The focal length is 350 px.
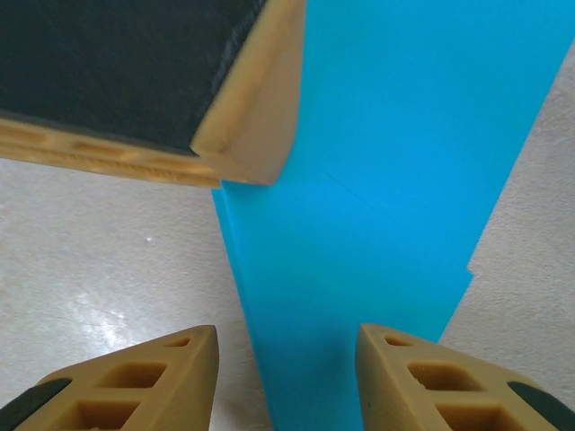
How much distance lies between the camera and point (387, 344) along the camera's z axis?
0.079 meters

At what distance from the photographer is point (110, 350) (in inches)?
4.53

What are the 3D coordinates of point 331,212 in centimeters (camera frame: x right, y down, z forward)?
(1.5, 0.0, 11.1)

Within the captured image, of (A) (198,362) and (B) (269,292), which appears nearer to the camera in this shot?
(A) (198,362)

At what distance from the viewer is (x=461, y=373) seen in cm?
6.9

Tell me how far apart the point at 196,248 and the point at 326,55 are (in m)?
0.078

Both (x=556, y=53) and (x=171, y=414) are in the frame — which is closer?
(x=171, y=414)

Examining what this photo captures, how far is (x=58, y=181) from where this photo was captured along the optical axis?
12.7 centimetres

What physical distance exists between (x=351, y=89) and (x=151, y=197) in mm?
77

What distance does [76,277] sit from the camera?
12.1 centimetres

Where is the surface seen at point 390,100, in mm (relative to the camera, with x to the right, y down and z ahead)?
(34, -37, 115)

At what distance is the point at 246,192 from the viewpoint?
115 mm

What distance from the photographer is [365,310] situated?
108 mm

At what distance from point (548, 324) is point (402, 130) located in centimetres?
7.2

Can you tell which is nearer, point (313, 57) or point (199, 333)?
point (199, 333)

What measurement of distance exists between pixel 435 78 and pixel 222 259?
0.092 meters

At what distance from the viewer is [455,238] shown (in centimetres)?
10.9

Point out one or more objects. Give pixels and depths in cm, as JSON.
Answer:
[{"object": "paper", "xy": [395, 180], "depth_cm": 11.2}]
